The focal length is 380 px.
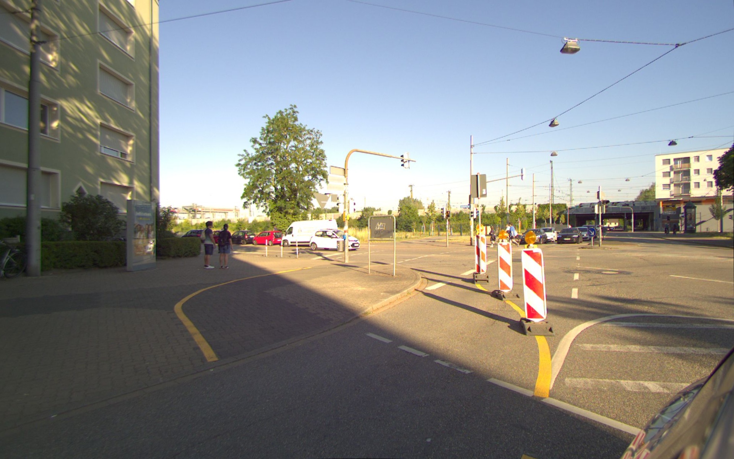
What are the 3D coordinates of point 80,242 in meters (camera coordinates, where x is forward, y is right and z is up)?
(13.16, -9.78, -0.59)

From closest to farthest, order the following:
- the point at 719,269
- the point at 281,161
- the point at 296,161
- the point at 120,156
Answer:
the point at 719,269, the point at 120,156, the point at 281,161, the point at 296,161

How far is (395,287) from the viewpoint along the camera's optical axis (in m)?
8.95

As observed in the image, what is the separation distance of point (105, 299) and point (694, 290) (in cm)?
1261

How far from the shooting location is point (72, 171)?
17.3m

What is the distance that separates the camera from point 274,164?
143ft

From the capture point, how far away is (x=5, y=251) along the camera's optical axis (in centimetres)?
1037

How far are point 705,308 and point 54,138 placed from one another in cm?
2210

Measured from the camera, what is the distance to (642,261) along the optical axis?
549 inches

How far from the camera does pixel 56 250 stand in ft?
39.7

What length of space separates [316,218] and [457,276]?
2539 cm

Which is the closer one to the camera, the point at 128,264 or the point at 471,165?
the point at 128,264

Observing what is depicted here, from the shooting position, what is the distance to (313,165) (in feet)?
143

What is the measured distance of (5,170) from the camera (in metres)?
14.4

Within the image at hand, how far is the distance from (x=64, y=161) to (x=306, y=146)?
28.7m

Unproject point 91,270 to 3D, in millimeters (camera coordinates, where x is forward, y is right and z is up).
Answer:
(12887, -9170, -1487)

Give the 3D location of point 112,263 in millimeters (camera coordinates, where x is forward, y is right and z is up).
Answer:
(14801, -9742, -1429)

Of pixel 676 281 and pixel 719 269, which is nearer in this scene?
pixel 676 281

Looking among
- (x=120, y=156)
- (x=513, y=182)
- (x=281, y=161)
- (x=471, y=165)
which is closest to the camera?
(x=120, y=156)

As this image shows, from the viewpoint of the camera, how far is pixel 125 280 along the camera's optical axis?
10.3 m

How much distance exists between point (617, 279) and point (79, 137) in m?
22.1

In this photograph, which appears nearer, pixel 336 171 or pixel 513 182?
pixel 336 171

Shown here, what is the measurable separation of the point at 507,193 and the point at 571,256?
37.2 meters
